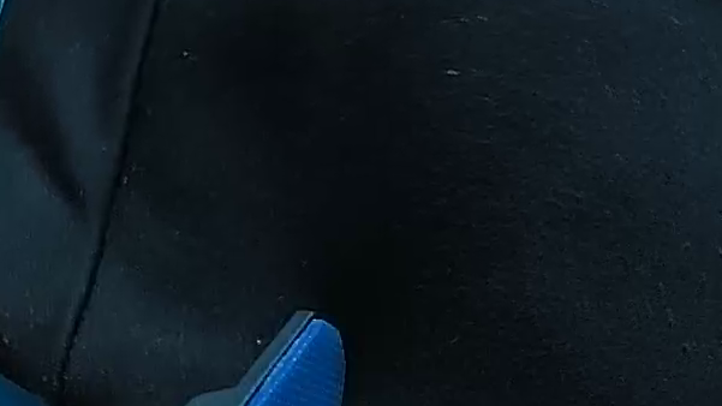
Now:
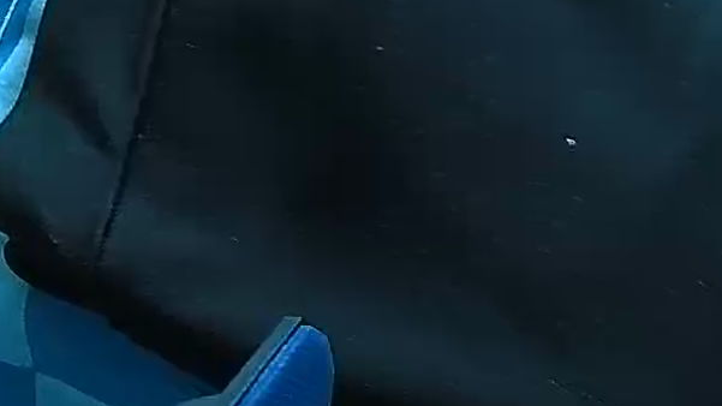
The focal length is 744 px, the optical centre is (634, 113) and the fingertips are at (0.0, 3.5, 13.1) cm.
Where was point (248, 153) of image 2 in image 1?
[266, 214]
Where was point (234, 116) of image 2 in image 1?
[246, 155]
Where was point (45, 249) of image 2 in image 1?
out of view
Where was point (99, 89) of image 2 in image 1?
[65, 112]
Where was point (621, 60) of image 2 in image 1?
out of view
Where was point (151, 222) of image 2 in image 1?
[135, 315]
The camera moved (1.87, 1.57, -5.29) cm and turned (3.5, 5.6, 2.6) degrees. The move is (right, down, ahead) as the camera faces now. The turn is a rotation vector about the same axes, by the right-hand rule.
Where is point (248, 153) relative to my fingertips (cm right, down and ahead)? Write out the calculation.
Same point in image 1: (266, 214)
Lens distortion: significant, but it mostly cancels in the depth
Corrected for the turn = (266, 214) rotated by (-3.5, -5.6, -2.6) degrees = (172, 287)
Parallax in y = 287 − 153 = 134 px
Pixels from centre = 287 − 113 = 174 px
Depth = (focal length × move down − pixels from centre × move ahead) ÷ parallax = (744 × 1.57 − 174 × (-5.29)) ÷ 134 = (1168.08 − (-920.46)) ÷ 134 = 2088.54 ÷ 134 = 15.6 cm
Right of the camera ≈ -9.0 cm
Down from the camera ≈ 0.9 cm
From the fingertips = (right, down, depth) − fingertips = (-9.0, 0.9, 15.6) − (0.0, 3.5, 13.1) = (-9.0, -2.6, 2.5) cm
Between the fingers? no
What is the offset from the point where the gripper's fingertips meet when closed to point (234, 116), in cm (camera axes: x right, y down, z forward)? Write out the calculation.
Same point in image 1: (246, 155)
Lens distortion: significant, but it mostly cancels in the depth
Corrected for the turn = (246, 155) rotated by (-3.5, -5.6, -2.6) degrees = (149, 225)
Parallax in y = 225 − 116 = 109 px
Pixels from centre = 225 − 113 = 112 px
Depth = (focal length × move down − pixels from centre × move ahead) ÷ parallax = (744 × 1.57 − 112 × (-5.29)) ÷ 109 = (1168.08 − (-592.48)) ÷ 109 = 1760.56 ÷ 109 = 16.2 cm
Right of the camera ≈ -9.8 cm
Down from the camera ≈ 0.1 cm
From the fingertips = (right, down, depth) − fingertips = (-9.8, 0.1, 16.2) − (0.0, 3.5, 13.1) = (-9.8, -3.4, 3.1) cm
Between the fingers? no
